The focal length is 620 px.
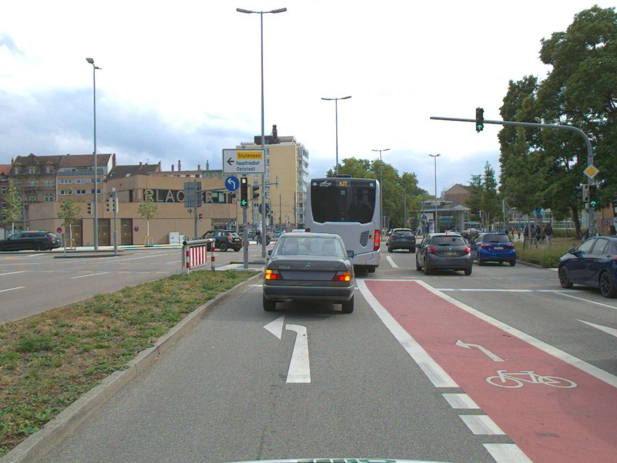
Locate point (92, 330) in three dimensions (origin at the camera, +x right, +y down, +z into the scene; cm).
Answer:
(-293, 127, 847)

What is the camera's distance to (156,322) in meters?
9.42

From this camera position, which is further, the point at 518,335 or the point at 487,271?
the point at 487,271

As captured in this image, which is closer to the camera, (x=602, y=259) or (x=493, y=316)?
(x=493, y=316)

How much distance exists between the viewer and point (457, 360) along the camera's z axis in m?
7.39

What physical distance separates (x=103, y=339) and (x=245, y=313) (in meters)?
3.61

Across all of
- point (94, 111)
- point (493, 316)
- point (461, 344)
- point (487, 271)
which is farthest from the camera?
point (94, 111)

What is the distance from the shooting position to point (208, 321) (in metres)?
10.1

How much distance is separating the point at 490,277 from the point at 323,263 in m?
11.9

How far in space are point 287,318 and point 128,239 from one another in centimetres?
6210

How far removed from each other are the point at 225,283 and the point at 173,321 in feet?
22.7

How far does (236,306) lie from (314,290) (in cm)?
229

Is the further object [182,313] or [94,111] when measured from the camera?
[94,111]

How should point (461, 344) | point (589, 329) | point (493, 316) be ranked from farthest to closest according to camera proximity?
point (493, 316)
point (589, 329)
point (461, 344)

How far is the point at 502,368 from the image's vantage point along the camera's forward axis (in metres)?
7.04

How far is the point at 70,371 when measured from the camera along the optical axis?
6.21 meters

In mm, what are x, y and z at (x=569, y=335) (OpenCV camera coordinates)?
(3900, 1479, 9291)

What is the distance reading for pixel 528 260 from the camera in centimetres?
3075

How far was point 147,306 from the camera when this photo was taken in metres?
10.8

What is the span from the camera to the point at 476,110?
23390 mm

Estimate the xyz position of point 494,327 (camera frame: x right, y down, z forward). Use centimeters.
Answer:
(301, 148, 1002)

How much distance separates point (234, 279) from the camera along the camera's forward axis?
17.5m

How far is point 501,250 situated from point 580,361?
21.4 meters
